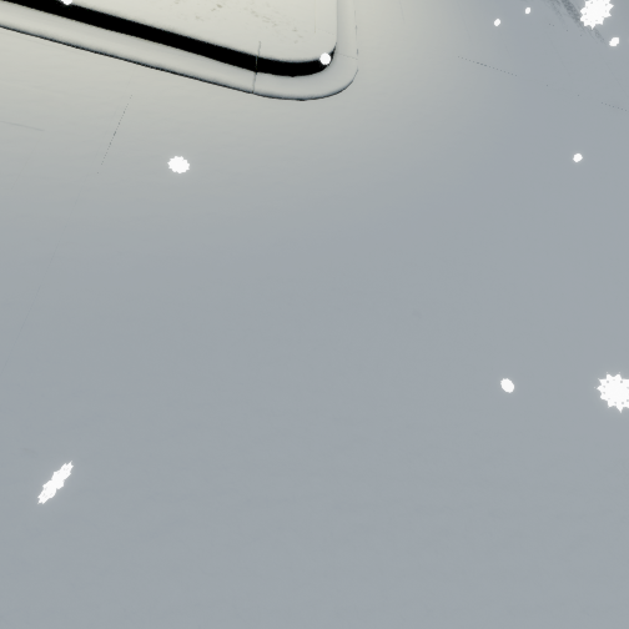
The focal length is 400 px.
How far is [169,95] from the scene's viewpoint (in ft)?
15.5

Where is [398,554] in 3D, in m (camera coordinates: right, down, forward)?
(0.60, 1.72, 2.78)

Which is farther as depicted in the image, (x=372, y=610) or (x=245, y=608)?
(x=372, y=610)

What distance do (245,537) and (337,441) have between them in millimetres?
949

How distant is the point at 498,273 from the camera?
15.1 ft

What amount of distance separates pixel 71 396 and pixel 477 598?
320cm

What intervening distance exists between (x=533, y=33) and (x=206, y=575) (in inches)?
451

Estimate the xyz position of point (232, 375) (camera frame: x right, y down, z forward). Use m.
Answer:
(-0.65, 0.49, 3.15)

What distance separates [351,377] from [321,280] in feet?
3.33

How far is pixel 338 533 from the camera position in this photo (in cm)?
275

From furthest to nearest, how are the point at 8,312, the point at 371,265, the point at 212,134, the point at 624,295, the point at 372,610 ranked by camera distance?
the point at 624,295
the point at 212,134
the point at 371,265
the point at 8,312
the point at 372,610

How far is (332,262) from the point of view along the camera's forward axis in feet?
13.2

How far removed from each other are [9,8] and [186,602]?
20.5ft

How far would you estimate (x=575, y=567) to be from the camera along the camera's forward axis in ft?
10.0

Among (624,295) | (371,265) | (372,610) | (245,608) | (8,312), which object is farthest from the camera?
(624,295)

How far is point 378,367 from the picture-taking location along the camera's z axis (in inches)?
139

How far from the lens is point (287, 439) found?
2.99 meters

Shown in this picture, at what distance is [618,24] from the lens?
1099cm

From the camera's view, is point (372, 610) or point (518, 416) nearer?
point (372, 610)

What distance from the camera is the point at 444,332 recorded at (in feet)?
13.0

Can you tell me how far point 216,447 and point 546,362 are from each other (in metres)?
3.36

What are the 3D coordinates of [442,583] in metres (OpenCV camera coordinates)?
(0.90, 1.91, 2.75)
